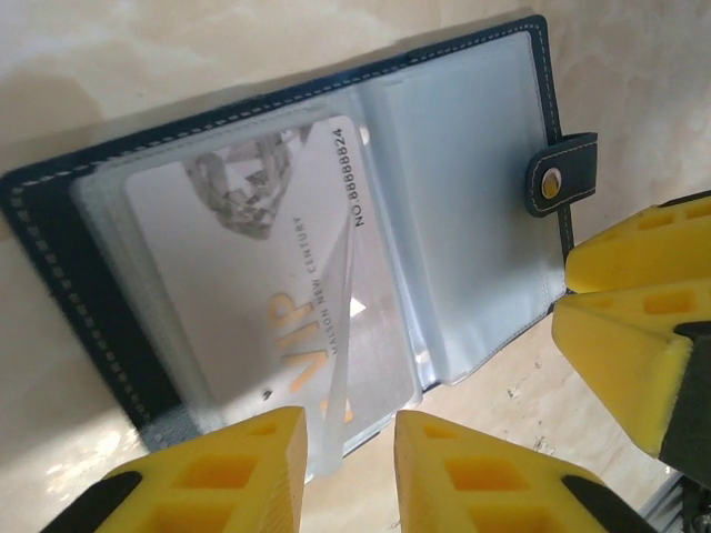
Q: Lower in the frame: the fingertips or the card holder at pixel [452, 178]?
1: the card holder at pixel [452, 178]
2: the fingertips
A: 2: the fingertips
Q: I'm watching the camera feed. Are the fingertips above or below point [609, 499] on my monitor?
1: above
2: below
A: 1: above
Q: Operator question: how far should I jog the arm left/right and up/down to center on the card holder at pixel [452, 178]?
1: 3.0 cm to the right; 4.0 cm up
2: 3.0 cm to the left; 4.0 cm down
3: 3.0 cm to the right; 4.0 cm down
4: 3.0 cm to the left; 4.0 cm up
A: 1: 3.0 cm to the right; 4.0 cm up
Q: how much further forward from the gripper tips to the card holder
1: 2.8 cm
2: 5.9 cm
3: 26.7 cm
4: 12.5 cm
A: 2: 5.9 cm
